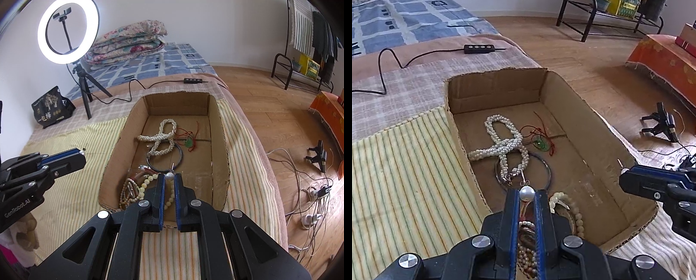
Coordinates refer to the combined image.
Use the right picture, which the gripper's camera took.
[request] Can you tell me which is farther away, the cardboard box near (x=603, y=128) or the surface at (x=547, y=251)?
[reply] cardboard box near (x=603, y=128)
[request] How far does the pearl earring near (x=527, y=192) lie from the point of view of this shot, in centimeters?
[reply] 12.0
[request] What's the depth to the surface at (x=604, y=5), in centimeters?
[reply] 163.1
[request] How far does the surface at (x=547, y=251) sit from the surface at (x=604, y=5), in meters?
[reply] 2.048
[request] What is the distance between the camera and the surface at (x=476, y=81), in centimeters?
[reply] 30.5
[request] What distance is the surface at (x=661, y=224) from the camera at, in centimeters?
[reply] 26.9
